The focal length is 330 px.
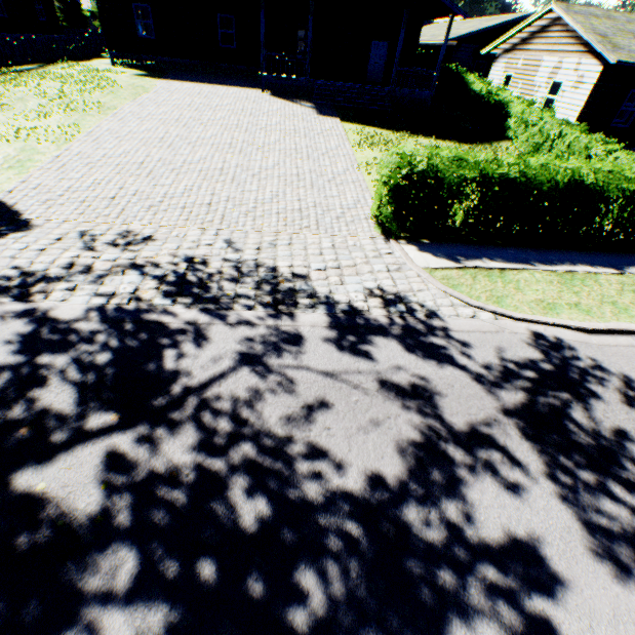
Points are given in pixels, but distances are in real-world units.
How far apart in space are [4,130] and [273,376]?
14545mm

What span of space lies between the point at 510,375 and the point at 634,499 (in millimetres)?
1913

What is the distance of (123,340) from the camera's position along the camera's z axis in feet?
16.4

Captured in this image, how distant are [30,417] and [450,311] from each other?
21.9 feet

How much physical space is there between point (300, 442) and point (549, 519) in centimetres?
285

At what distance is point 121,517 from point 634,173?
42.8 ft

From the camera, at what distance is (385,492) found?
367 centimetres

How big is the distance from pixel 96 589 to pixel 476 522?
366 cm

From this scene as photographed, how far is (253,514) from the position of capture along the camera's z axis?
3.37m

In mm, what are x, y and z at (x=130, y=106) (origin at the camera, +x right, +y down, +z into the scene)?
(-8414, -9531, 14598)

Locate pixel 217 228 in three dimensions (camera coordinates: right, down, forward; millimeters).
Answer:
(-2493, -2240, 8175)

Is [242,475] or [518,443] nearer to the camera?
[242,475]

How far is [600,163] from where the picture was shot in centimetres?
886

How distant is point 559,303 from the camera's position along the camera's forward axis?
22.6 feet

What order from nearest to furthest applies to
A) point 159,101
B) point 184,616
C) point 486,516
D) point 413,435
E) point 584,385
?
1. point 184,616
2. point 486,516
3. point 413,435
4. point 584,385
5. point 159,101

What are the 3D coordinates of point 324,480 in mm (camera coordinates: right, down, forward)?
(80, 1826, 3702)

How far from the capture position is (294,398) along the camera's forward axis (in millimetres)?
4494

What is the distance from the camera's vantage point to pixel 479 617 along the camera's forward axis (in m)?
2.95

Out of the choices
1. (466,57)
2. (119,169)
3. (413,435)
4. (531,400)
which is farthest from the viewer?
(466,57)

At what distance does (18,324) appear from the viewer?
5.01 m

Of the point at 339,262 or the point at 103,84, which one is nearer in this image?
the point at 339,262

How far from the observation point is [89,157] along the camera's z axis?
10340 mm

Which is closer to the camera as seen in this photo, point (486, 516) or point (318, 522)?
point (318, 522)
